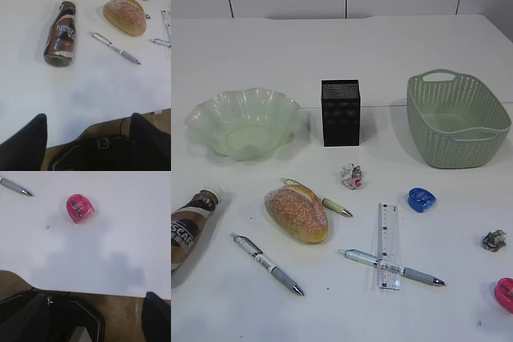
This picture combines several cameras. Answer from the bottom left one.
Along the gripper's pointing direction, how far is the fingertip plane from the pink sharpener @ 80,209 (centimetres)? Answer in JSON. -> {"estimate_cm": 19.2}
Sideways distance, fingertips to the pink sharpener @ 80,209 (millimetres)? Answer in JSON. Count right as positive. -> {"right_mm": -16}
